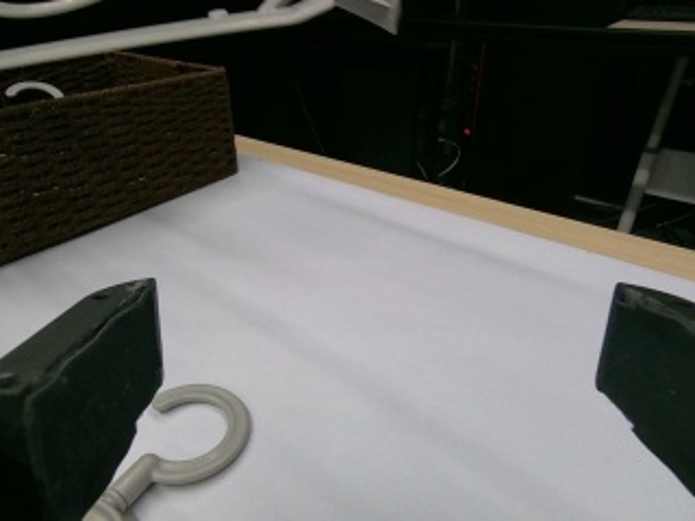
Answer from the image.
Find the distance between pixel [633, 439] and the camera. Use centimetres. The camera is 24.8 centimetres from pixel [633, 439].
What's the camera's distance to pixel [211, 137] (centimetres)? 52.8 centimetres or so.
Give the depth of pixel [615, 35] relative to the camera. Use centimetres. 91.6 centimetres or so.
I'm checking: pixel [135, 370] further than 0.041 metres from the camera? Yes.
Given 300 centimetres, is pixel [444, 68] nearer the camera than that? Yes.
